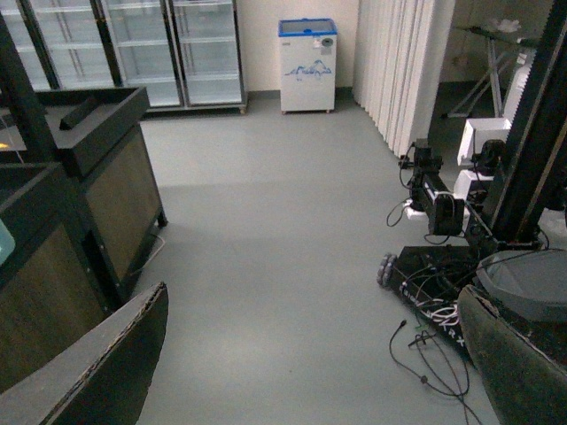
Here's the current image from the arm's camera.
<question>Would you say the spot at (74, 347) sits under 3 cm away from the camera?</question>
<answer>no</answer>
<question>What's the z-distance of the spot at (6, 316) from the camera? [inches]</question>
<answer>It's roughly 29.0 in from the lens.</answer>
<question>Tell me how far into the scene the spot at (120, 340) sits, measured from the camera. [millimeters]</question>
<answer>Close to 75 mm.</answer>
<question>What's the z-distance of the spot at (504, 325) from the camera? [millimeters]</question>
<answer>That's 81 mm.</answer>
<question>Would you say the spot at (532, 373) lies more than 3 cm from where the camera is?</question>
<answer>yes</answer>
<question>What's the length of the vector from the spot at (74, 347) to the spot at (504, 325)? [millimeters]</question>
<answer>96 mm or so.</answer>
